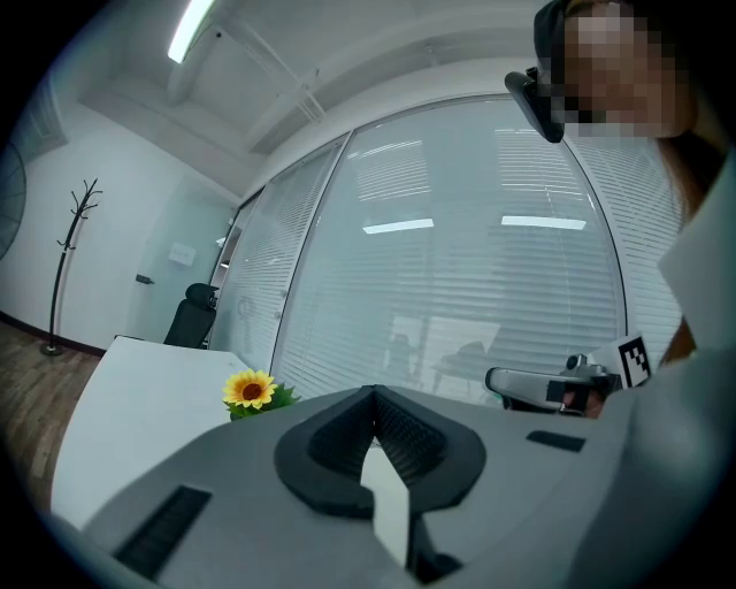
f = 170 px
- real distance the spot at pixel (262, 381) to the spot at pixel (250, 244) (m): 1.188
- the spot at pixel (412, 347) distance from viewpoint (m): 0.417
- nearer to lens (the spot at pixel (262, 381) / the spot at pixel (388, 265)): spot at pixel (262, 381)
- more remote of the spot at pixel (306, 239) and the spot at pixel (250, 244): spot at pixel (250, 244)
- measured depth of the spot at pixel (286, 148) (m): 1.555
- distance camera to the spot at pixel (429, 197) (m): 0.509
